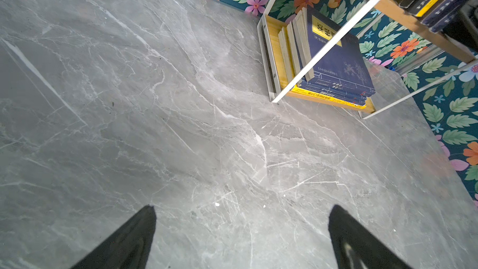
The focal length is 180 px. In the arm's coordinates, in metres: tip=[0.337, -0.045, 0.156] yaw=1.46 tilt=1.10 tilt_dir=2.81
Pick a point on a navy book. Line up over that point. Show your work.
Navy book: at (340, 71)
Spot straight below the gripper: (190, 230)
Error right in the picture ≈ 0.222 m
Error up in the picture ≈ 0.237 m
Picture right, in the arm's axes = (cos(yaw), sin(yaw)) = (cos(1.46), sin(1.46)) = (0.111, 0.994)
Picture up, in the arm's axes = (-sin(yaw), cos(yaw)) = (-0.994, 0.111)
Move = error right × picture right + error up × picture up = 0.222 × (0.111, 0.994) + 0.237 × (-0.994, 0.111) = (-0.211, 0.247) m
Goal = tip + move = (0.337, -0.045) + (-0.211, 0.247) = (0.126, 0.202) m
Length of the move = √((-0.211)² + 0.247²) = 0.325 m
Already lined up (within 0.02 m)? 0.325 ≥ 0.02, so no
